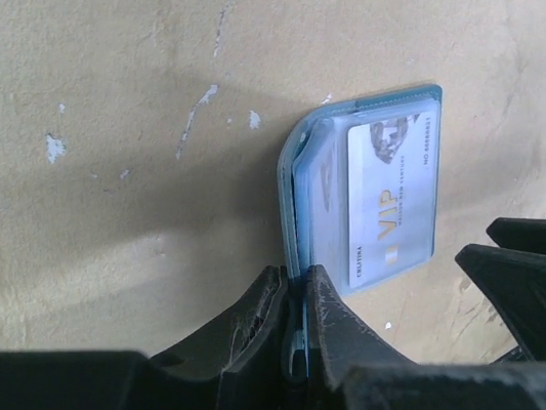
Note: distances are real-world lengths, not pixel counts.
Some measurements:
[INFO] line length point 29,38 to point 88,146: 0.034 metres
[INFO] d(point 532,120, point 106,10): 0.279 metres
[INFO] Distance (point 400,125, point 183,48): 0.104 metres
